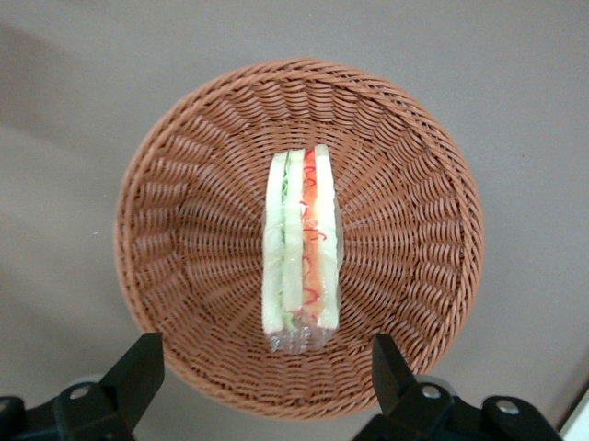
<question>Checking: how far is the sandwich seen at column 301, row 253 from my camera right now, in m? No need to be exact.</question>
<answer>0.23 m</answer>
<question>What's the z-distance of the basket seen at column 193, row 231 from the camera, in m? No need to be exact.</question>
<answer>0.33 m</answer>
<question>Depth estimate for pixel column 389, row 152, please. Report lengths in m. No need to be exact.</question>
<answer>0.30 m</answer>
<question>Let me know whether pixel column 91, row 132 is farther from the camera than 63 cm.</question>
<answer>nope</answer>
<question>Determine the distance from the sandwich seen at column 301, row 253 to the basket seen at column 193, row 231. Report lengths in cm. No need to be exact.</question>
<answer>14 cm</answer>
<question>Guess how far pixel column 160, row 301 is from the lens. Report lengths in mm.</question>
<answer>311 mm</answer>
